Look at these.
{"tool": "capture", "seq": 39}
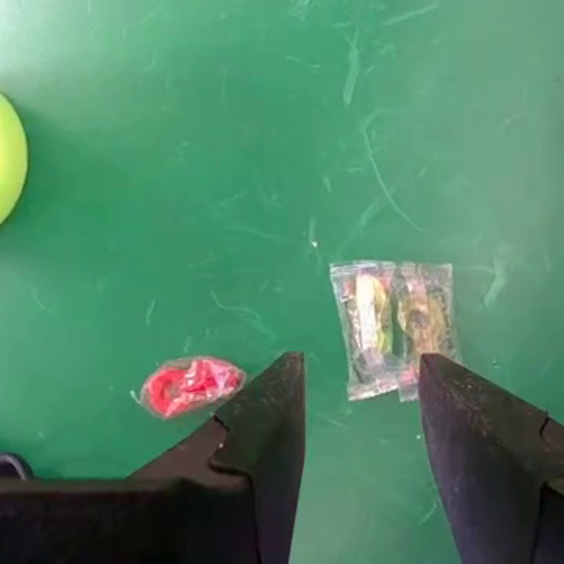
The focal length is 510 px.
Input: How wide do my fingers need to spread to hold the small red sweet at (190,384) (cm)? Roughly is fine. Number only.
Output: 3
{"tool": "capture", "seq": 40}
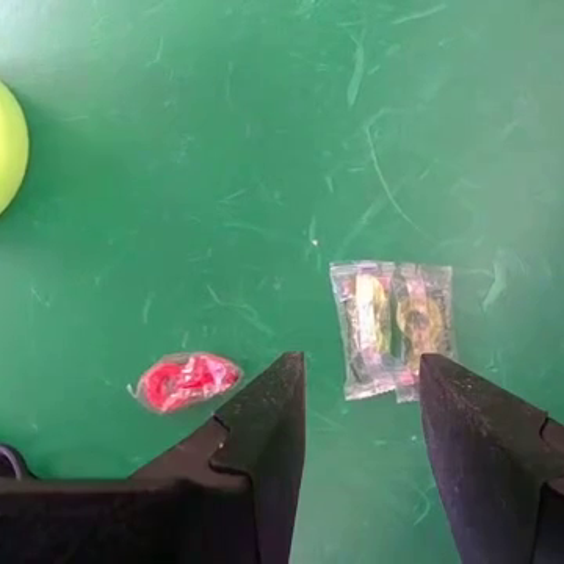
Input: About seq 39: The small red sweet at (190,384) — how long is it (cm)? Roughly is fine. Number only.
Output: 6
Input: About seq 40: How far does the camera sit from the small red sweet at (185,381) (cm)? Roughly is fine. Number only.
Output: 29
